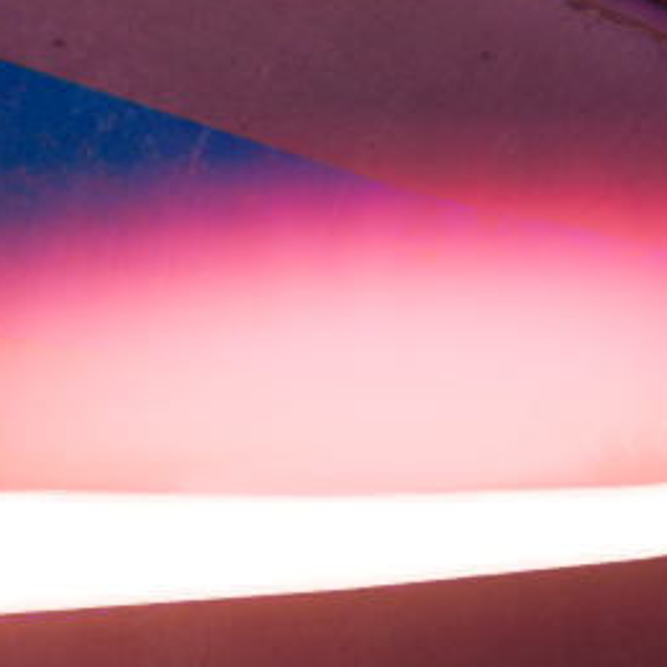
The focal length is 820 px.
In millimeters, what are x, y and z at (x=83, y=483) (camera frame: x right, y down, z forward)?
(-1631, 1013, 5302)

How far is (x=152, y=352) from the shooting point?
5740 mm

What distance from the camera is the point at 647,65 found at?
6.96m

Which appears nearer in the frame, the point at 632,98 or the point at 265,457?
the point at 265,457

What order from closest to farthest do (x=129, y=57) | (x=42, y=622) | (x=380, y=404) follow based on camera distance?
1. (x=42, y=622)
2. (x=129, y=57)
3. (x=380, y=404)

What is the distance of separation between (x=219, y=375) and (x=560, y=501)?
4.31m

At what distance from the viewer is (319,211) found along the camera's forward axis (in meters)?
6.34

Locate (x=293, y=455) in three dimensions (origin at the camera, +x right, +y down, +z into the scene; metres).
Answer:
(-0.31, 0.98, 6.28)

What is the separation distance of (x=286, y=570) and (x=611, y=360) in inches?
160

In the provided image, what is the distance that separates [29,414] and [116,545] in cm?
123

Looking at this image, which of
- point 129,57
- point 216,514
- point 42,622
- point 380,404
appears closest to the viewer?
point 42,622

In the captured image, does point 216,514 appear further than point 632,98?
No

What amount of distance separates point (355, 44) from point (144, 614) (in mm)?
4006

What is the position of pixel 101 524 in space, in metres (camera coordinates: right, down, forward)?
(-1.66, 1.40, 5.77)

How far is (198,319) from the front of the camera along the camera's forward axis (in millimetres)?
5947

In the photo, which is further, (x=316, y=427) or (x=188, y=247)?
(x=316, y=427)

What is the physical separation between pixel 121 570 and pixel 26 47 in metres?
3.35

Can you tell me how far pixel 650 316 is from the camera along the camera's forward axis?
8630mm

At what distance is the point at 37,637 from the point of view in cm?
479

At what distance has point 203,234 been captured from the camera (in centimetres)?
594

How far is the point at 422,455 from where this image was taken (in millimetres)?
7003

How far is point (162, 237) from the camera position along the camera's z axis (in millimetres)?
5793

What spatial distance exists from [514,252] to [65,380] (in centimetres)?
404
